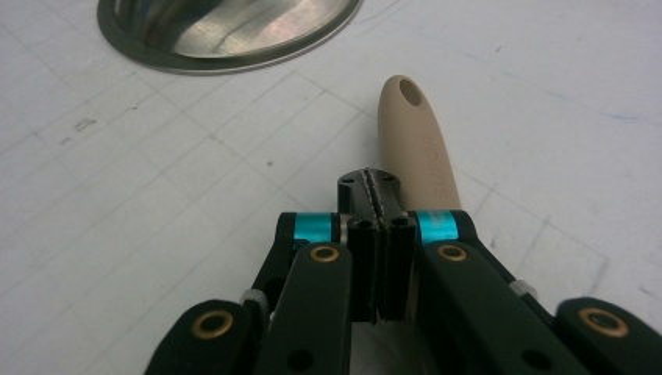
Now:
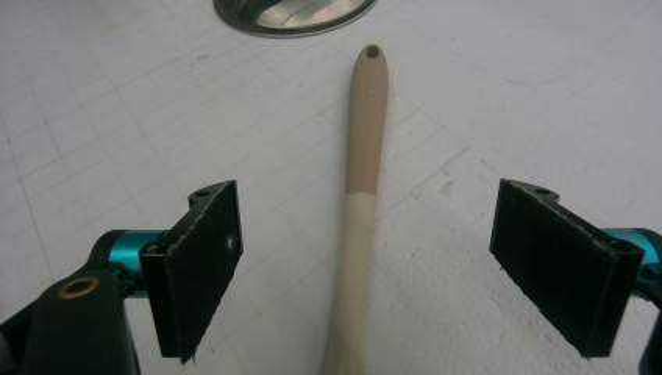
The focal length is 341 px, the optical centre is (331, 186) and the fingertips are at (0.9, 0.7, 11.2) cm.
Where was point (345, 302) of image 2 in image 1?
out of view
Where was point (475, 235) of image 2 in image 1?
out of view
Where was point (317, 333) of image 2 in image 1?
out of view
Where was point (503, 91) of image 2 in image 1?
[615, 136]
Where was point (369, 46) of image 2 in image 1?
[397, 81]
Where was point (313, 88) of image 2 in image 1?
[294, 164]
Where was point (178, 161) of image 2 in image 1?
out of view
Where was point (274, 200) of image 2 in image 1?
out of view
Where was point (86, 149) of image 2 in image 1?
out of view
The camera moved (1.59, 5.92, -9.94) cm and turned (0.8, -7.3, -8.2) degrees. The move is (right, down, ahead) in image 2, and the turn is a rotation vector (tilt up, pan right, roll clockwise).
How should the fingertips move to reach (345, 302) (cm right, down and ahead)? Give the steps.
Same point in image 1: out of view, so can't triangulate
Depth by eye ≈ 14.7 cm
Right of the camera = (x − centre x) × depth / focal length = (345 − 331) × 14.7 / 341 = 0.6 cm
Down from the camera = (y − centre y) × depth / focal length = (302 − 186) × 14.7 / 341 = 5.0 cm
From the fingertips = (right, down, depth) − fingertips = (0.6, 5.0, 14.7) − (0.9, 0.7, 11.2) = (-0.3, 4.3, 3.5) cm
Between the fingers? no
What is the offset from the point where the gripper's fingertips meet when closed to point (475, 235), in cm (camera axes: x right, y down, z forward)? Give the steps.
Same point in image 1: out of view, so can't triangulate
Depth by eye ≈ 16.2 cm
Right of the camera = (x − centre x) × depth / focal length = (475 − 331) × 16.2 / 341 = 6.8 cm
Down from the camera = (y − centre y) × depth / focal length = (235 − 186) × 16.2 / 341 = 2.3 cm
From the fingertips = (right, down, depth) − fingertips = (6.8, 2.3, 16.2) − (0.9, 0.7, 11.2) = (5.9, 1.6, 5.0) cm
Between the fingers? no
